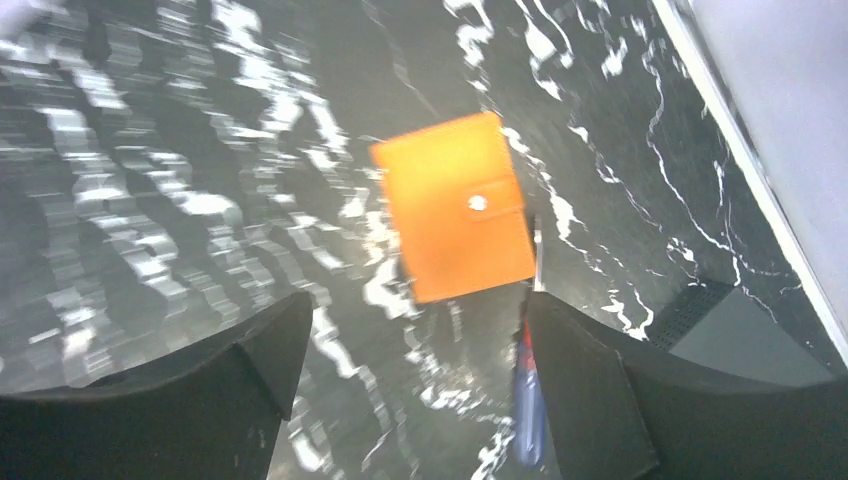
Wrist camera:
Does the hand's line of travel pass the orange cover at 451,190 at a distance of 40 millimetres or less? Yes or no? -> no
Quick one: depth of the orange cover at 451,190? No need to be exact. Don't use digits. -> two hundred seventy-one millimetres
